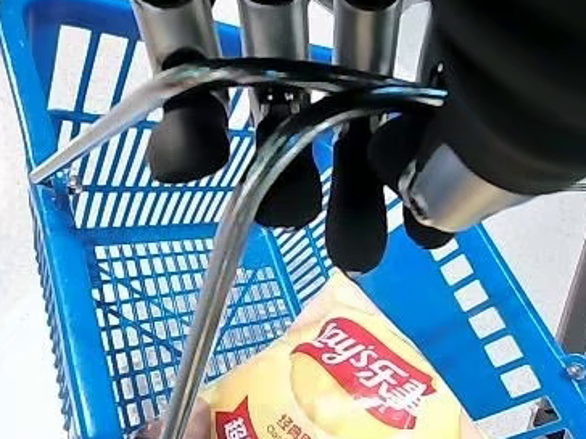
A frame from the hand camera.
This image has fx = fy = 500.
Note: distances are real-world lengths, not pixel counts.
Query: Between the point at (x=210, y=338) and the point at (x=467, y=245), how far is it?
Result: 0.287 m
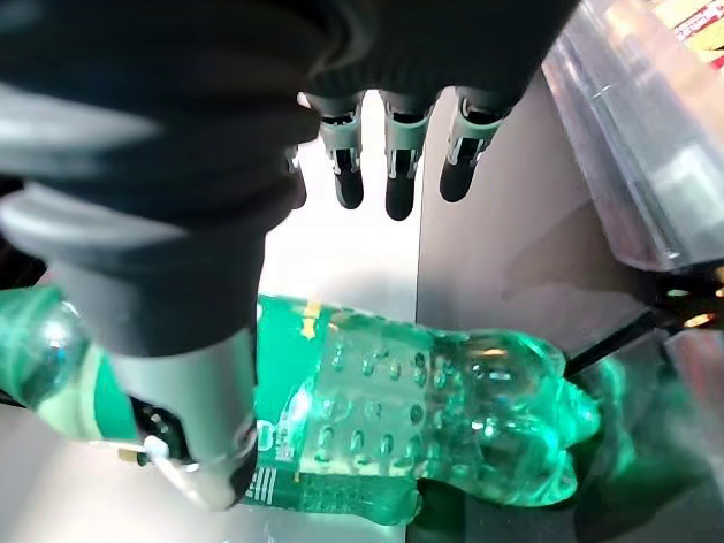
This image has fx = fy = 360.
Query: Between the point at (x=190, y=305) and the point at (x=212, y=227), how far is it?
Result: 0.016 m
